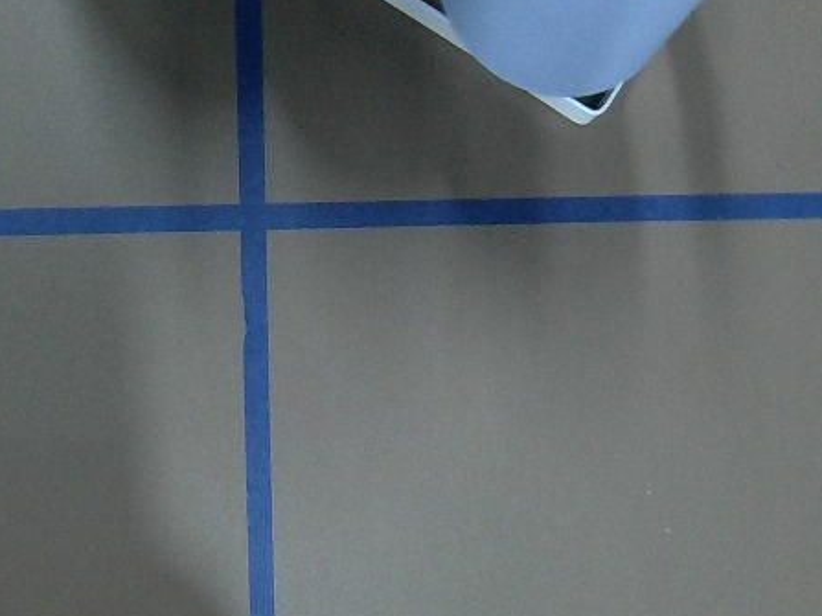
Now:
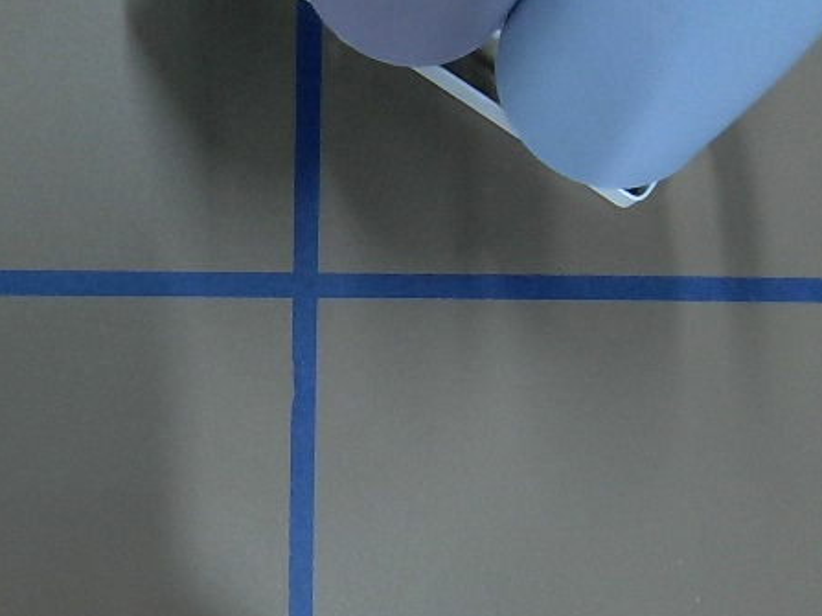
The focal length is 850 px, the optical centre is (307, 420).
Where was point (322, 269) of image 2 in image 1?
[270, 199]
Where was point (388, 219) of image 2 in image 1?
[337, 145]
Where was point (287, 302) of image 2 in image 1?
[235, 235]
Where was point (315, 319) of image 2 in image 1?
[264, 252]
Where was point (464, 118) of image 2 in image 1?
[413, 34]
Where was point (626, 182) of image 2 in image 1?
[581, 92]
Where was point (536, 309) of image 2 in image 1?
[494, 235]
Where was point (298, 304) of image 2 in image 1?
[246, 237]
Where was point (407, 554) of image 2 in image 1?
[368, 494]
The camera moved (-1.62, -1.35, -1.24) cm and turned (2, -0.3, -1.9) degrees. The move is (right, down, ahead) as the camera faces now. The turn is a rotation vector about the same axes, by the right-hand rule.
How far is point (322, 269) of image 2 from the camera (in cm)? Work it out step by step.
Same point in image 1: (270, 199)
Lens distortion: small
With the camera's turn undone = (270, 199) rotated by (-2, 0.3, 1.9) degrees = (282, 229)
Parallax in x = 282 - 322 = -40 px
Pixels from centre = 282 - 307 = -25 px
Depth = (focal length * move right - pixels from centre * move ahead) / parallax = (850 * (-1.62) - (-25) * (-1.24)) / (-40) = (-1377 - 31) / (-40) = -1408 / (-40) = 35.2 cm
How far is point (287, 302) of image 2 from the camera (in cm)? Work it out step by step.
Same point in image 1: (235, 235)
Lens distortion: small
With the camera's turn undone = (235, 235) rotated by (-2, 0.3, 1.9) degrees = (246, 264)
Parallax in x = 246 - 287 = -41 px
Pixels from centre = 246 - 307 = -61 px
Depth = (focal length * move right - pixels from centre * move ahead) / parallax = (850 * (-1.62) - (-61) * (-1.24)) / (-41) = (-1377 - 75.64) / (-41) = -1452.64 / (-41) = 35.4 cm
